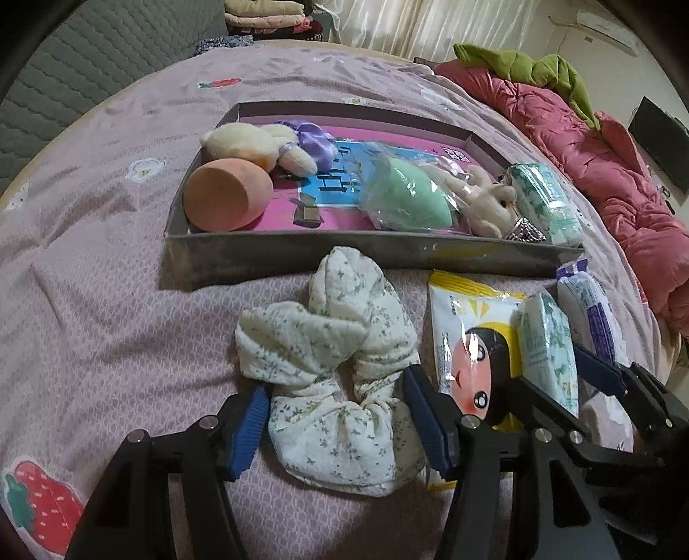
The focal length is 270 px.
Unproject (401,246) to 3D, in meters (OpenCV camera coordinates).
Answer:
(0.028, -0.025, 0.119)

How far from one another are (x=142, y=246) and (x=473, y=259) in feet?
0.640

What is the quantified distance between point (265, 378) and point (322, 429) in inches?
1.09

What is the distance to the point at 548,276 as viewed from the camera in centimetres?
17.0

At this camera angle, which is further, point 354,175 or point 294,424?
point 354,175

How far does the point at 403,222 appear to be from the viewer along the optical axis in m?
0.133

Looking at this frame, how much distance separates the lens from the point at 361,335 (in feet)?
0.310

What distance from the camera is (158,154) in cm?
17.0

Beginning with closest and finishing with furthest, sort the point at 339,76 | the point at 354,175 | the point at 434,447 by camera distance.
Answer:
the point at 434,447, the point at 354,175, the point at 339,76

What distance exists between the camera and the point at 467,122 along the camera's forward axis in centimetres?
34.2

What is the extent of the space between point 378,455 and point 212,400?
6.7 centimetres

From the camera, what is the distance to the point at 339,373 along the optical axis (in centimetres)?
10.7

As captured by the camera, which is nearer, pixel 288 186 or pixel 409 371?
pixel 409 371

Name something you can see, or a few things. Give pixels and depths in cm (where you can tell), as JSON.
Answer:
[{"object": "mauve sheet", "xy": [107, 267]}, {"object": "green cloth", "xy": [538, 69]}, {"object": "red quilt", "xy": [611, 185]}, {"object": "cream floral scrunchie", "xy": [331, 366], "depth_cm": 9.6}, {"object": "cream plush", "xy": [254, 146], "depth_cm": 12.7}, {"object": "orange sponge", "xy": [226, 196], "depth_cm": 11.1}]

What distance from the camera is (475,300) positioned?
133mm

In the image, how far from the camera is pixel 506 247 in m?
0.131

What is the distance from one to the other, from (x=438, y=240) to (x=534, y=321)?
0.217 ft

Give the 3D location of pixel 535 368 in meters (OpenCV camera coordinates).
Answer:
(0.095, 0.033, 0.101)
